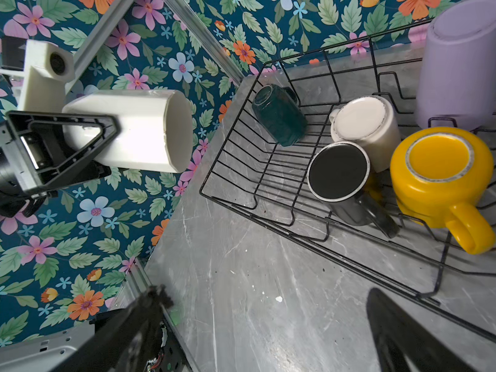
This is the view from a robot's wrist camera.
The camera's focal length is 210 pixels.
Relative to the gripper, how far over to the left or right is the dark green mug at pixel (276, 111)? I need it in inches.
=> Right by 1.5 inches.
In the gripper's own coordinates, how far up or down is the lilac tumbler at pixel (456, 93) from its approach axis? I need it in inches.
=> Up by 2.4 inches.
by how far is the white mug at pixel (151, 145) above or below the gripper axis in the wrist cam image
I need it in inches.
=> Up by 1.0 inches.
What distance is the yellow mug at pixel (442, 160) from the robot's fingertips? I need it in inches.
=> 8.4 inches.
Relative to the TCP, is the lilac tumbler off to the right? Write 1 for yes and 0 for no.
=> 1
